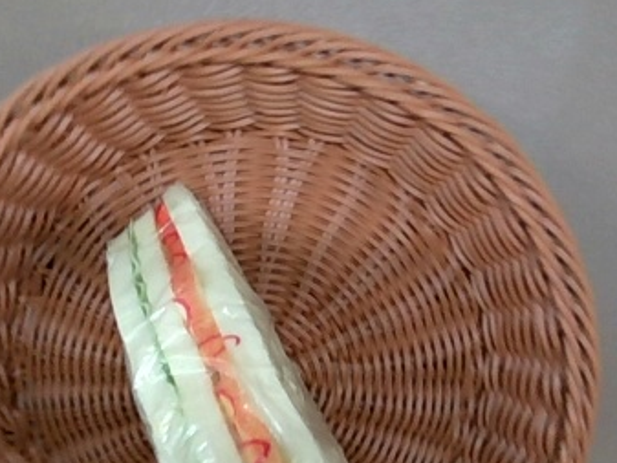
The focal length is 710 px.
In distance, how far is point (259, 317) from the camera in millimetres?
258

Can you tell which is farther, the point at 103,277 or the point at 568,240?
the point at 103,277

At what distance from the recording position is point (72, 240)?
314mm

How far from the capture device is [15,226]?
29.6 centimetres

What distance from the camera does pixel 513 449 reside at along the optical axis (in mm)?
310

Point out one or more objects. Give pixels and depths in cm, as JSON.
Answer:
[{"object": "sandwich", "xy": [218, 381], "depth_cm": 23.4}, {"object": "round reddish-brown wicker basket", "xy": [454, 335], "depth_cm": 32.6}]

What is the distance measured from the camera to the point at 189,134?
30.7cm

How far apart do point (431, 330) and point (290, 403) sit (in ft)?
0.385

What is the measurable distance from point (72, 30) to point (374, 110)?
13.7 cm

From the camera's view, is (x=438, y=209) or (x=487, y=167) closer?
(x=487, y=167)

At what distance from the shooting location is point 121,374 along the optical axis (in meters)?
0.317

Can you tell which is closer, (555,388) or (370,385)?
(555,388)

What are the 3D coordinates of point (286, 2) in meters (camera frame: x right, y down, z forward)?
(-0.010, -0.097, 0.315)

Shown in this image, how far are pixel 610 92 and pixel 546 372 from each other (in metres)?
0.127

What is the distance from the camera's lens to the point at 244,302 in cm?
25.5

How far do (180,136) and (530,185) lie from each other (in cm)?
14.4

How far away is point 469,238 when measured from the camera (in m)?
0.312

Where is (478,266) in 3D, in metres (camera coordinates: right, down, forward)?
(0.075, 0.016, 0.317)
